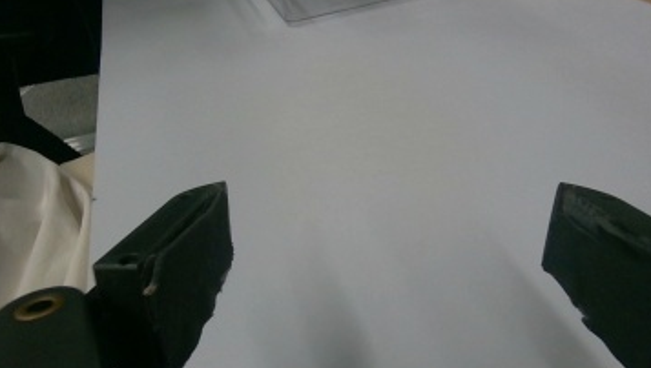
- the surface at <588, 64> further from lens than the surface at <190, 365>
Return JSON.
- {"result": true}
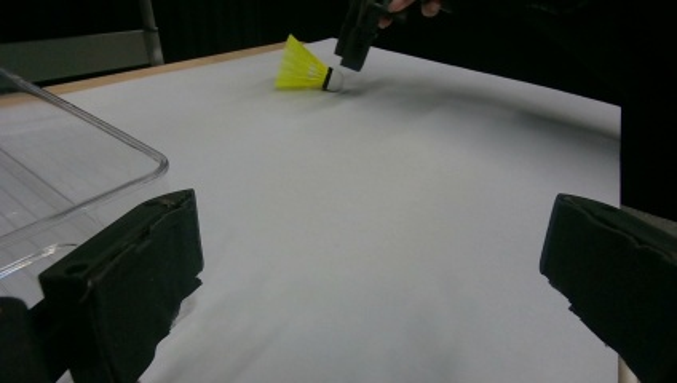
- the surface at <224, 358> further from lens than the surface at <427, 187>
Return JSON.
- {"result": false}
